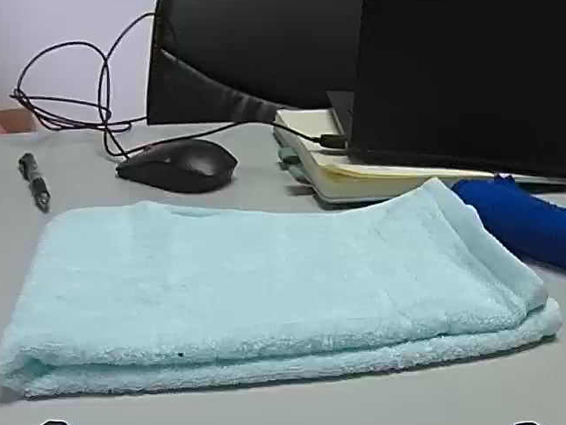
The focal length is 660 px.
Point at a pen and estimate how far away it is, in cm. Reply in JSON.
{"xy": [36, 180], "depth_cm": 52.9}
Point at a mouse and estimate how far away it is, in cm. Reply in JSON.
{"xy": [181, 167], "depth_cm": 52.0}
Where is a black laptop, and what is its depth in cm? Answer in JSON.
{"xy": [523, 35], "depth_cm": 46.9}
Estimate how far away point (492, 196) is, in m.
0.433
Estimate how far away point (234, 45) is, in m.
0.948
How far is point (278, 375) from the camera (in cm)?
30.8
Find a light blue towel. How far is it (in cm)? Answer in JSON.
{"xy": [268, 298], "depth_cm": 34.3}
